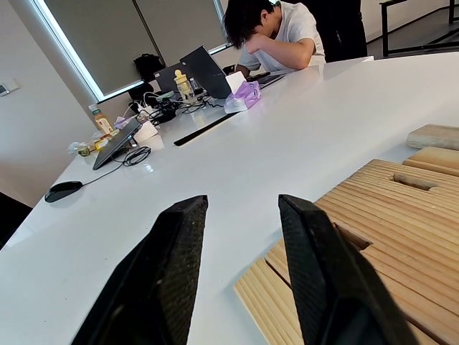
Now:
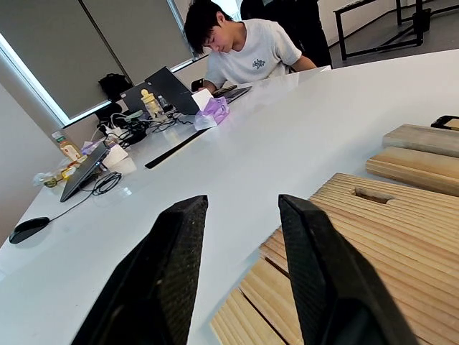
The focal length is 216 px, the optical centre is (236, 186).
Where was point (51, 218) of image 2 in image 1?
[83, 183]
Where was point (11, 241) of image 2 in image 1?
[46, 199]
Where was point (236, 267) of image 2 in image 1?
[260, 240]
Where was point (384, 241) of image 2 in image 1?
[424, 226]
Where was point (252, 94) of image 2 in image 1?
[285, 82]
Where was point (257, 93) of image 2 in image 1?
[291, 81]
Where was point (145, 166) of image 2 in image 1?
[174, 143]
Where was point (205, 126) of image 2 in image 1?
[235, 109]
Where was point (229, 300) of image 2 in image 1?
[254, 268]
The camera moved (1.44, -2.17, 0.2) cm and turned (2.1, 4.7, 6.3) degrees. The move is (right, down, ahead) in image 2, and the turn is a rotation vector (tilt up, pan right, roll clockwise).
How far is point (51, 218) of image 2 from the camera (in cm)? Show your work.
Match in image 1: (83, 183)
Lens distortion: small
Corrected for the turn = (83, 183) rotated by (-2.1, -4.7, -6.3) degrees = (56, 210)
Shift in y = 210 - 218 = -8 px, too small to triangulate
Estimated depth ~ 63.1 cm
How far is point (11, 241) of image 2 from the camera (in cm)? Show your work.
Match in image 1: (46, 199)
Lens distortion: small
Corrected for the turn = (46, 199) rotated by (-2.1, -4.7, -6.3) degrees = (14, 232)
Shift in y = 232 - 241 = -9 px, too small to triangulate
Estimated depth ~ 58.7 cm
